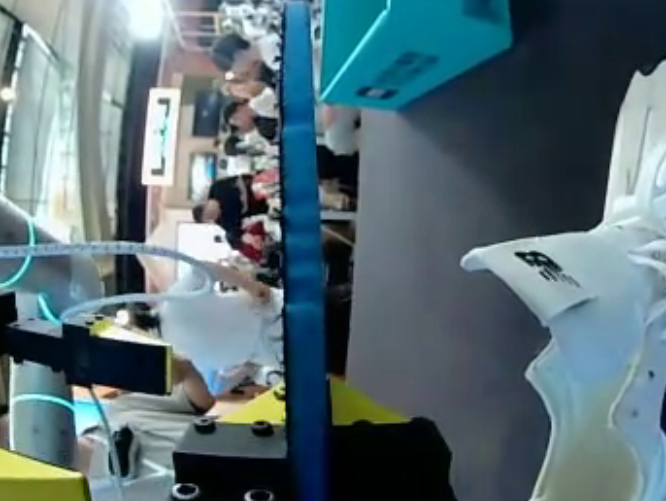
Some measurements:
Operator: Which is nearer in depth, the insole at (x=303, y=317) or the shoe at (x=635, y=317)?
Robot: the insole
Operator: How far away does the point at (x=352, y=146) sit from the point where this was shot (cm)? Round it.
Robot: 256 cm
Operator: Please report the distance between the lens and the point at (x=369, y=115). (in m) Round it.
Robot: 0.85 m
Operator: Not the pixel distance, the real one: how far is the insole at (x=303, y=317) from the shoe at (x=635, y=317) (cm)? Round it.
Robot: 13 cm
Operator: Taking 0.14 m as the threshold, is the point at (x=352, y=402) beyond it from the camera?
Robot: no
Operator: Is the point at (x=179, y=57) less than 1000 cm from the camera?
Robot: yes
